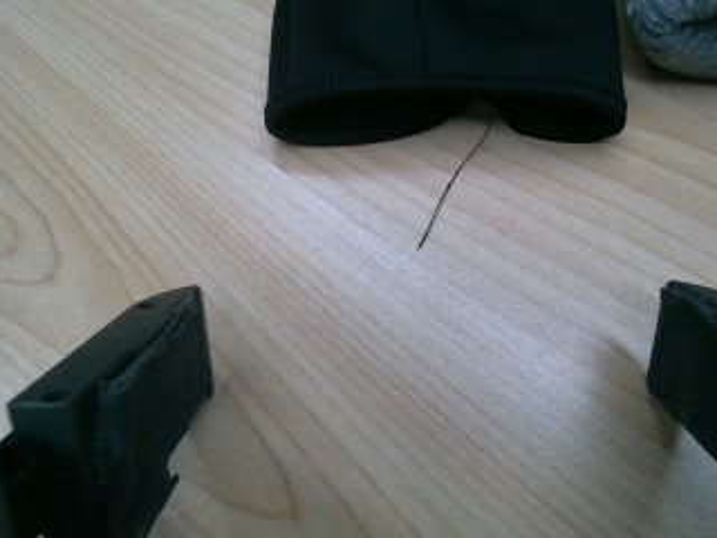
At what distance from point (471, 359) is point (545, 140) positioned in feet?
0.21

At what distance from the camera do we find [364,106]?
0.416ft

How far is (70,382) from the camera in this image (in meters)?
0.06

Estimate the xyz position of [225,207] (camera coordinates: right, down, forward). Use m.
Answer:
(-0.032, -0.015, 0.121)

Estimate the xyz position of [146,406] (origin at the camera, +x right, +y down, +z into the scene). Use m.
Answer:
(-0.028, 0.018, 0.066)

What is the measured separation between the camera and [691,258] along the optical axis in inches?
4.29

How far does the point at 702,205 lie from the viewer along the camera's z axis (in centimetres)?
11.6

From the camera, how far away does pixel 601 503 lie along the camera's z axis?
0.09 metres

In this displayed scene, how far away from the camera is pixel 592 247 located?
0.368 feet

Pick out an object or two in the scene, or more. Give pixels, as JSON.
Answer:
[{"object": "loose thread", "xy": [451, 182]}]

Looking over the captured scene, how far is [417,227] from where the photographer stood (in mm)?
117

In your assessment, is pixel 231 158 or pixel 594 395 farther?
pixel 231 158

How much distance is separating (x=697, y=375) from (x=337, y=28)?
0.365 ft

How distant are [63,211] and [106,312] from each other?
1.27 inches

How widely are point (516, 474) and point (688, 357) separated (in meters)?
0.04

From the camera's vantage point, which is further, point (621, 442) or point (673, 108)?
point (673, 108)

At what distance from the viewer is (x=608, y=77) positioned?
0.11m
